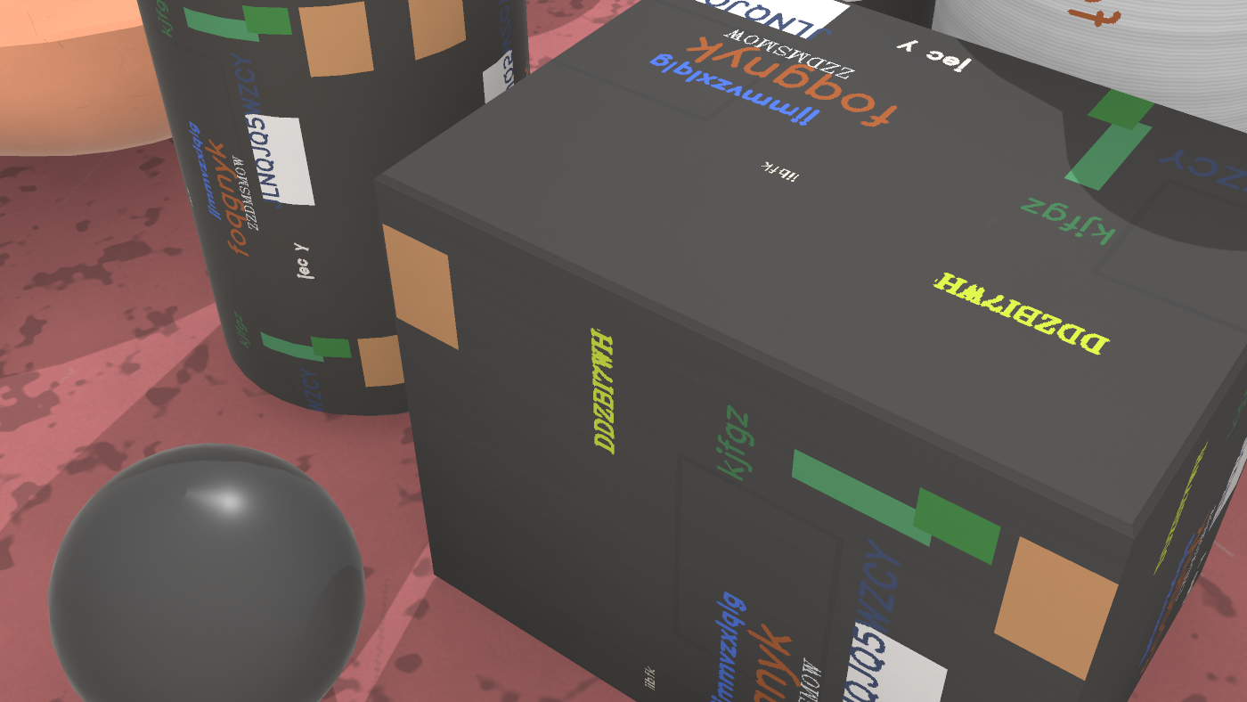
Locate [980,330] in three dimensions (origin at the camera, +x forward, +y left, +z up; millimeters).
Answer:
(156, -39, 2)

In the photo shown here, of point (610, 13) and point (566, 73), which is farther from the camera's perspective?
point (610, 13)

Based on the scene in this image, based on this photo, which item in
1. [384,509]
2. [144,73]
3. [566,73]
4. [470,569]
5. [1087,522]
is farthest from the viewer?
[144,73]

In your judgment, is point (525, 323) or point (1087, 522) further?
point (525, 323)

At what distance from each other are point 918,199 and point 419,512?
0.355 feet

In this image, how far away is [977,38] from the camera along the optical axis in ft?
0.711

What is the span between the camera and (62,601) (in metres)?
0.187

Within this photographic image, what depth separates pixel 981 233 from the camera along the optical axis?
168 millimetres

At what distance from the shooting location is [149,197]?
1.017 feet

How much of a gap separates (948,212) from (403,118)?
8.5 centimetres

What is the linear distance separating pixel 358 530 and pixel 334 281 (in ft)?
0.138

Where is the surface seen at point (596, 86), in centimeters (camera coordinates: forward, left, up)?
(19.3, 0.4, 3.6)

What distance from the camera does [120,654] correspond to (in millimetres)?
182

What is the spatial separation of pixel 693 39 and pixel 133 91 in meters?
0.126

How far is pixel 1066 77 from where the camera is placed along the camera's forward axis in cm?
19.4

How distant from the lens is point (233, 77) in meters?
0.207

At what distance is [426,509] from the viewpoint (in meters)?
0.220
